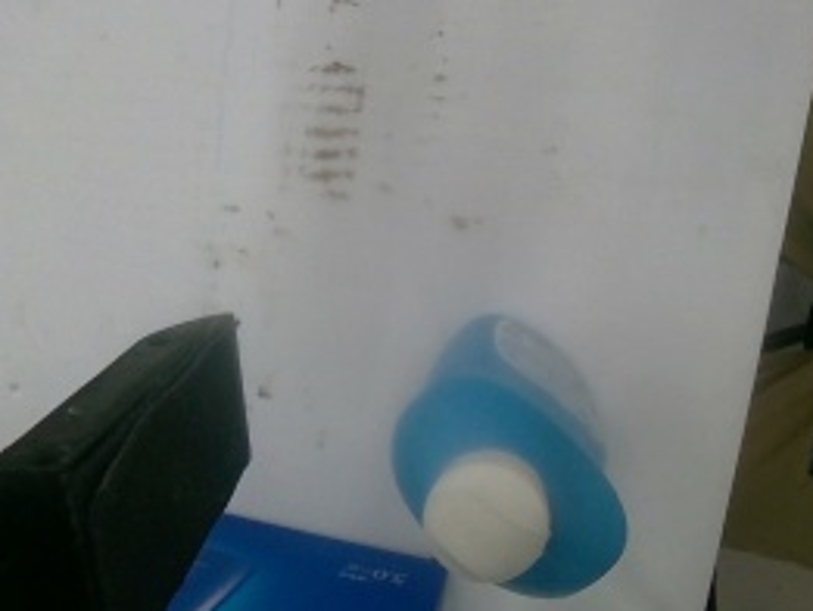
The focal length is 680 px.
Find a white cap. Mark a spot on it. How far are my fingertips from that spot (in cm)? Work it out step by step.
Where the fingertips would meet: at (519, 345), depth ≈ 11.4 cm
White cap: at (487, 506), depth ≈ 16.9 cm
Forward = object depth − fingertip depth = 16.9 − 11.4 = 5.5 cm
Right of the fingertips ≈ -0.3 cm
Down from the fingertips ≈ 4.4 cm
Total distance = √(forward² + right² + down²) = √(5.5² + (-0.3)² + 4.4²) = 7.0 cm
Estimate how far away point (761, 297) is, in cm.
34.4
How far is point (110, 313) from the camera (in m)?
0.386
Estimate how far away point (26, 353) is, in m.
0.395
